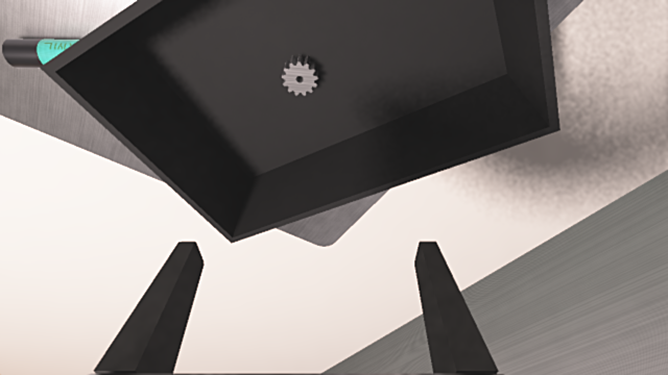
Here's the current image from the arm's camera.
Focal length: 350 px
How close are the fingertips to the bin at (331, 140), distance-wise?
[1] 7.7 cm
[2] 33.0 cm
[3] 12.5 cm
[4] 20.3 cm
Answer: 4
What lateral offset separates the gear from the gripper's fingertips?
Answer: left by 1.6 cm
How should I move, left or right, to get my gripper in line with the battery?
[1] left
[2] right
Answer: 1
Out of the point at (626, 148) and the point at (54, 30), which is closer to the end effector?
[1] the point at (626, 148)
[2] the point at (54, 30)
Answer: 2
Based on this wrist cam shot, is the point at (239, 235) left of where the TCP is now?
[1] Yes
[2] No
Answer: 1
